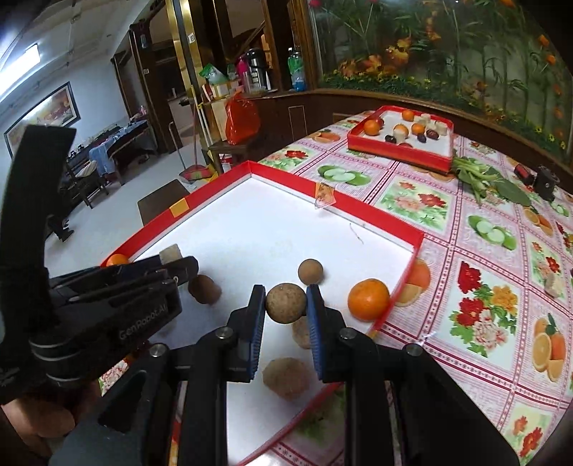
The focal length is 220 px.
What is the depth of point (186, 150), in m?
3.03
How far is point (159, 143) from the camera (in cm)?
308.5
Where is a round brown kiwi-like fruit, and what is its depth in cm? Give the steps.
Position in the image: (311, 272)
Edge pixels: (298, 271), (323, 271)
Size in pixels = 323 − 298 = 25 px
Physical size ≈ 2.1 cm
Depth = focal length × physical size / size in pixels = 220 × 2.1 / 25 = 18.5 cm
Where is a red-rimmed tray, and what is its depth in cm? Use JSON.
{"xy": [434, 156], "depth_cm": 27.9}
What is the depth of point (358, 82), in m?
1.02
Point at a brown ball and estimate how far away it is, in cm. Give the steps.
Position in the image: (287, 298)
Edge pixels: (285, 283), (285, 323)
Size in pixels = 323 − 283 = 40 px
Physical size ≈ 2.1 cm
Depth = focal length × physical size / size in pixels = 220 × 2.1 / 40 = 11.6 cm
